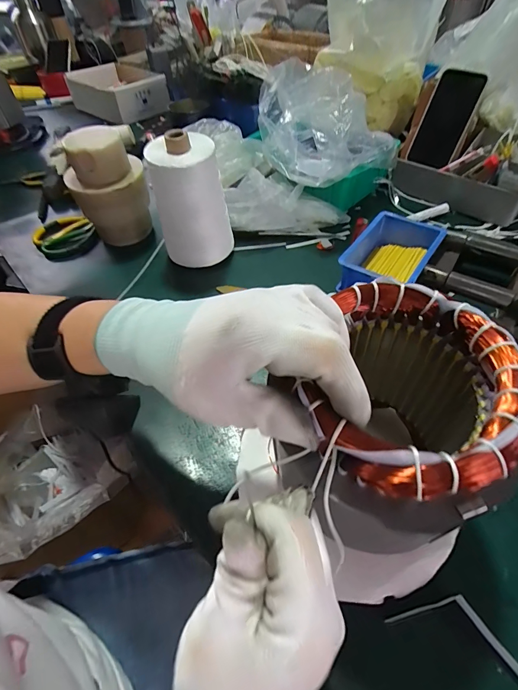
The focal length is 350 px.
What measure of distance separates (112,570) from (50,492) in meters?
0.437

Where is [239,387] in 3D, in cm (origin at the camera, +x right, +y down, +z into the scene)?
(-1.0, 2.3, 18.5)

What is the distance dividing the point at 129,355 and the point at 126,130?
79.1cm

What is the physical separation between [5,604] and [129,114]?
1.124 meters

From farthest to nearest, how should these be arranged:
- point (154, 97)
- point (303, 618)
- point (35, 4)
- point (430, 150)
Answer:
point (35, 4)
point (154, 97)
point (430, 150)
point (303, 618)

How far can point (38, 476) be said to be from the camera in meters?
0.793

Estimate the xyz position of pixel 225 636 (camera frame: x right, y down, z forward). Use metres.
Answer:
(-0.014, 0.123, 0.146)

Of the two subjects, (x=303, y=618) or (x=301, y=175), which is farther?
(x=301, y=175)

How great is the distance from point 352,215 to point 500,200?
241mm

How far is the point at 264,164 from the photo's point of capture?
589mm

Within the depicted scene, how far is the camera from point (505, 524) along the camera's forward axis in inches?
11.68

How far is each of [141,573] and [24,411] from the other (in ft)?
1.692

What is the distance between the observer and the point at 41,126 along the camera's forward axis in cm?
95.0

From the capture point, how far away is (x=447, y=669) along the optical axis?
24.1cm

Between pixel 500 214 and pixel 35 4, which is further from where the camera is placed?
pixel 35 4

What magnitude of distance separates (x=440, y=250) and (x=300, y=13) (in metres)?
1.059

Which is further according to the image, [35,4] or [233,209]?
[35,4]

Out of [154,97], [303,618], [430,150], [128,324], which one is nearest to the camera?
[303,618]

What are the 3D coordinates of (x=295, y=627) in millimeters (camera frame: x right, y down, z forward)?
(15, 116, 141)

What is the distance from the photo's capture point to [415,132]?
2.009ft

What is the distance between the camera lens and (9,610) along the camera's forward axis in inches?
9.00

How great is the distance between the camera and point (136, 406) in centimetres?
27.3

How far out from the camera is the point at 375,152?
539 millimetres
